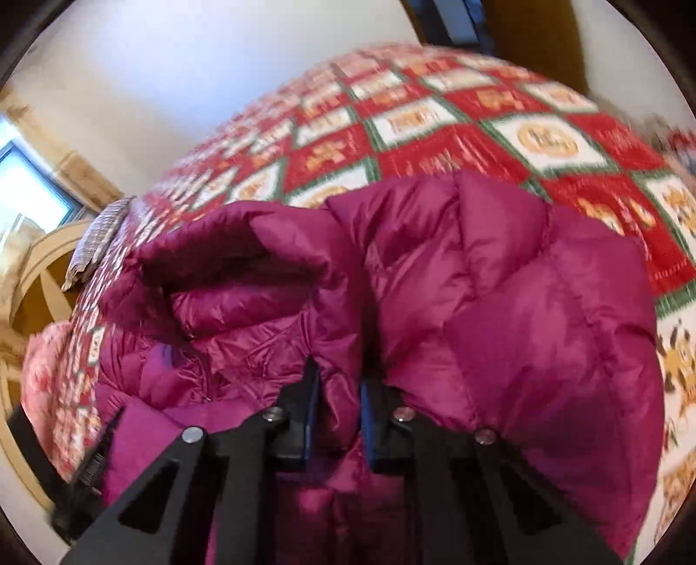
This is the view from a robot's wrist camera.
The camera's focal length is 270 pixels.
Measured from the camera, the farther of the spot at [349, 458] and the spot at [228, 122] is the spot at [228, 122].
In the real scene, the spot at [349, 458] and the spot at [329, 423] are separated by 1.7 cm, point to point.
Measured in 3D, the distance from the spot at [298, 236] to the spot at [403, 210] is 5.0 cm.
The camera is separated from the spot at [329, 423] by 9.3 cm.
From the lens, the spot at [298, 236] is about 10.8 cm away.
The direct distance between the spot at [377, 373] and the spot at [228, 122] works out to 110.3 cm.
